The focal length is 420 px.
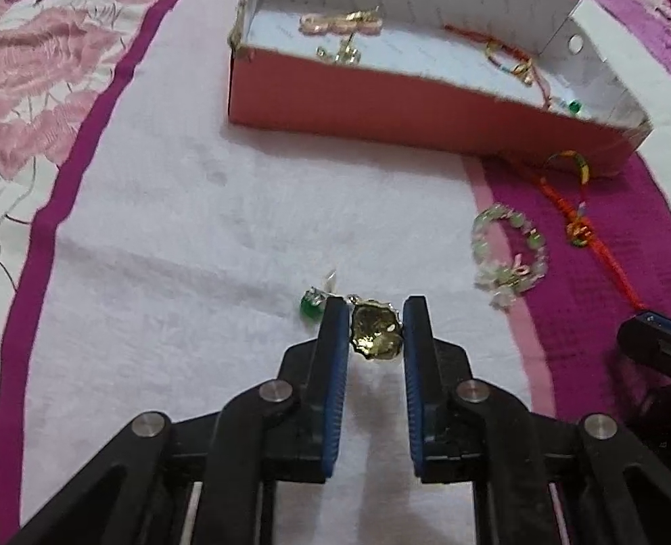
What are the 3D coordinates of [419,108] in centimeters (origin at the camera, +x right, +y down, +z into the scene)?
(4.0, -7.8, 18.6)

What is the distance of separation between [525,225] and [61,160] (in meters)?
0.24

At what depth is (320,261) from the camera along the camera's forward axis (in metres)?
0.17

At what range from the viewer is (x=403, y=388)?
148 mm

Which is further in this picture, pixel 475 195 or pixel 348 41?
pixel 348 41

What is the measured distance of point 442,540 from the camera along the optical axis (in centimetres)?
12.3

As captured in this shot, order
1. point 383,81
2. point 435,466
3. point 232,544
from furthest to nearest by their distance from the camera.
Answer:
point 383,81 > point 435,466 > point 232,544

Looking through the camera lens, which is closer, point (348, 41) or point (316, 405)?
point (316, 405)

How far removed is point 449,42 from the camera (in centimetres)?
28.6

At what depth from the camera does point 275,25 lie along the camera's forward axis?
0.810 feet

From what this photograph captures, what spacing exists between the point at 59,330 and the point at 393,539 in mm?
138

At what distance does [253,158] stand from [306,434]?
143 mm

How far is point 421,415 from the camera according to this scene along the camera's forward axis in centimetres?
7.7

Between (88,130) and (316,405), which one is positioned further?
(88,130)

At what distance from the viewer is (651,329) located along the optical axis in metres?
0.14

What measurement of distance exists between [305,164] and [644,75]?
1.614 feet

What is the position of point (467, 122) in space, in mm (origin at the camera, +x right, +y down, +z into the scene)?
(67, -76, 193)

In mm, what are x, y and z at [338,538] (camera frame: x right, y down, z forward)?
(-1, 90, 119)

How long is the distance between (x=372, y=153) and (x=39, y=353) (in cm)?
17.8

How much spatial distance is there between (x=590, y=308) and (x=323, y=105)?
16.7 cm

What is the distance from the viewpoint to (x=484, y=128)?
198mm

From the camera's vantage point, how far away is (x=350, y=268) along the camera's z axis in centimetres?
16.9

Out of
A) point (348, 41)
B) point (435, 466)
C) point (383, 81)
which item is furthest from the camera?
point (348, 41)
